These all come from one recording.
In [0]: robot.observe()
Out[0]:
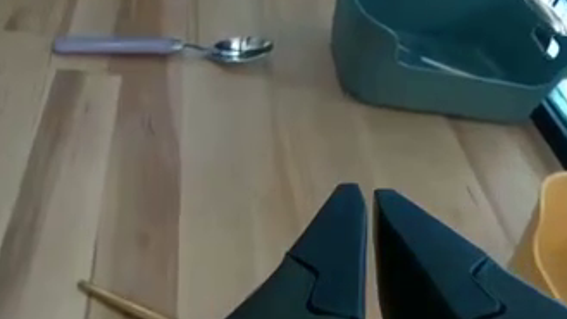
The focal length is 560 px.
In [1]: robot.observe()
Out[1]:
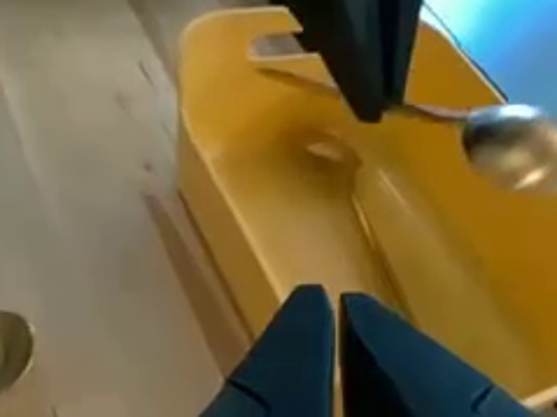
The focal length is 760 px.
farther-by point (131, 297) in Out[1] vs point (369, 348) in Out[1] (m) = 0.24
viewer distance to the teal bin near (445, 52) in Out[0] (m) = 0.55
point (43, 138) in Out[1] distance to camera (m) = 0.36
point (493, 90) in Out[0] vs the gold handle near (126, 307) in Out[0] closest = gold handle near (126, 307) in Out[0]
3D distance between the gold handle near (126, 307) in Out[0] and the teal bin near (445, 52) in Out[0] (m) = 0.40
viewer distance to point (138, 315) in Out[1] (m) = 0.31
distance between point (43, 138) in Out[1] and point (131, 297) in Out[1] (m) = 0.10
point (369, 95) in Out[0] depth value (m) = 0.45
